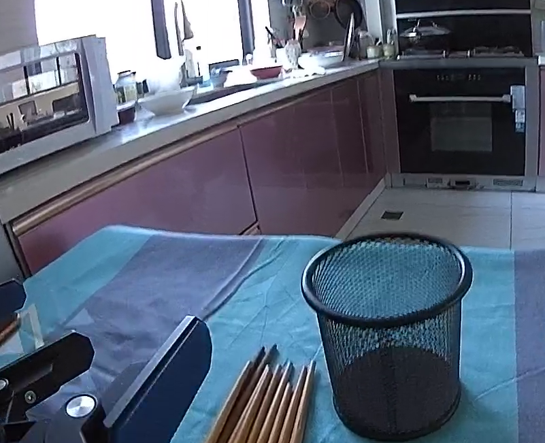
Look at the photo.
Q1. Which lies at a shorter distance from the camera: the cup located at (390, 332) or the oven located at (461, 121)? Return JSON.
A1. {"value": "cup"}

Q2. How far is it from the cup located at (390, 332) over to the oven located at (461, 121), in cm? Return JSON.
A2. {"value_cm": 227}

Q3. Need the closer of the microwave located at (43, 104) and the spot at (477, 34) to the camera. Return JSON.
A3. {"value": "microwave located at (43, 104)"}

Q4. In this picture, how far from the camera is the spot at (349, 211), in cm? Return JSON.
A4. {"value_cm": 204}

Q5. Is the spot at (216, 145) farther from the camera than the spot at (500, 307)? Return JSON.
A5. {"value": true}

